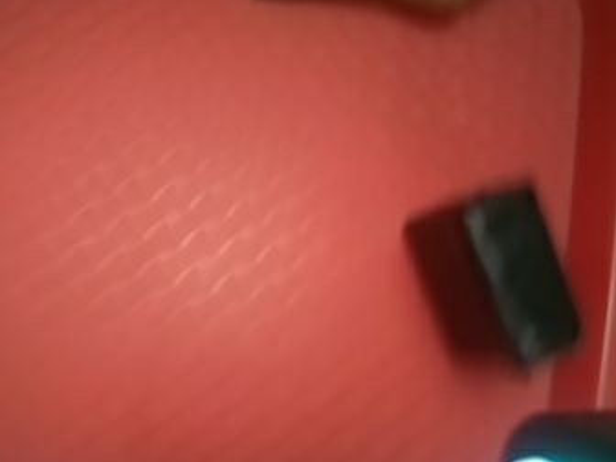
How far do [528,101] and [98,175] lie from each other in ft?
0.485

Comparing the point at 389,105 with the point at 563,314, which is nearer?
the point at 563,314

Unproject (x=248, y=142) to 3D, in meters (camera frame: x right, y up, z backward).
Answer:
(-0.019, 0.028, -0.196)

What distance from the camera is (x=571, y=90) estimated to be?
0.222 metres

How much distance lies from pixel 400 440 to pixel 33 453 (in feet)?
0.363

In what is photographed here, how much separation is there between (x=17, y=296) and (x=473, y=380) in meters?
0.144

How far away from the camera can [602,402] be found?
183mm

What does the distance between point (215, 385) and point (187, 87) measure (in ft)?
0.310

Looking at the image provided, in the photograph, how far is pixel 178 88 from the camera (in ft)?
0.639

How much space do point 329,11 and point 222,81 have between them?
0.144 ft

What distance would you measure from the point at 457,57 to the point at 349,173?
0.058 meters

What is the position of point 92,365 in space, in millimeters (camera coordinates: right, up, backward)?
(-64, -39, -173)

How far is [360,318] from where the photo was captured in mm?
191

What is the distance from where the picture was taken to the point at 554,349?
0.153m

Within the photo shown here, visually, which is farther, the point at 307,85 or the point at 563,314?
the point at 307,85

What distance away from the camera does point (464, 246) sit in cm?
15.9

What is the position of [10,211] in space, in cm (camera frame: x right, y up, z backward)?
(-8.9, 0.6, -17.8)

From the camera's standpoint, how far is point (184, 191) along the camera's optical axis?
0.189 m

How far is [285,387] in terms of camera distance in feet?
0.598

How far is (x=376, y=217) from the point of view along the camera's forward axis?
0.652 ft

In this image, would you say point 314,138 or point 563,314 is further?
point 314,138
